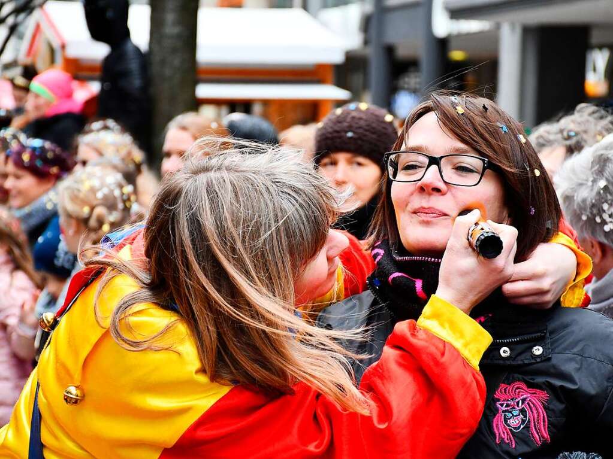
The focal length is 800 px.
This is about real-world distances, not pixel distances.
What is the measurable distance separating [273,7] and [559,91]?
16.2 metres

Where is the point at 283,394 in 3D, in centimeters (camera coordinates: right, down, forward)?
(-5, 37, 178)

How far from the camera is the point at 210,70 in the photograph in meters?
10.1

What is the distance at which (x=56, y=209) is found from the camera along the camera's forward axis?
4801mm

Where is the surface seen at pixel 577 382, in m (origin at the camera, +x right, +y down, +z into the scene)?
(0.61, 0.34, 1.80)

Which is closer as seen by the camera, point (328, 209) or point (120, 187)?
point (328, 209)

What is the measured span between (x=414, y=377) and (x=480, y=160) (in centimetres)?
59

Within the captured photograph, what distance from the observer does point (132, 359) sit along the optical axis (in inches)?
66.2

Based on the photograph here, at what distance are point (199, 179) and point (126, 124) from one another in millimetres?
6295

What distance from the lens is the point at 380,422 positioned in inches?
66.6

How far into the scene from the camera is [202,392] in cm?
168

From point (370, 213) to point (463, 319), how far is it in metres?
2.08

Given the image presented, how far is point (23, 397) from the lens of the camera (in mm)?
2020

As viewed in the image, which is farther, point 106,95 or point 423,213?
point 106,95

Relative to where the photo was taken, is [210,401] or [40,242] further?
[40,242]

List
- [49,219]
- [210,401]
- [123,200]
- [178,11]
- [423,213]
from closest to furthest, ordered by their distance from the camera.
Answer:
[210,401] < [423,213] < [123,200] < [49,219] < [178,11]

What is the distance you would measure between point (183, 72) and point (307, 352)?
650 cm

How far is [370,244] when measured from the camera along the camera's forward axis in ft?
7.97

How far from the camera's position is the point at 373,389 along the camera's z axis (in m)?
1.77

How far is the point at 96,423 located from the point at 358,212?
7.31ft

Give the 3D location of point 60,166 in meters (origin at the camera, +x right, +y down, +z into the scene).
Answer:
(-1.61, -0.41, 5.24)

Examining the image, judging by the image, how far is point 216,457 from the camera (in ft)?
5.62

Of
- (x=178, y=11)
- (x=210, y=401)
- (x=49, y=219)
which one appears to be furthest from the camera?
(x=178, y=11)
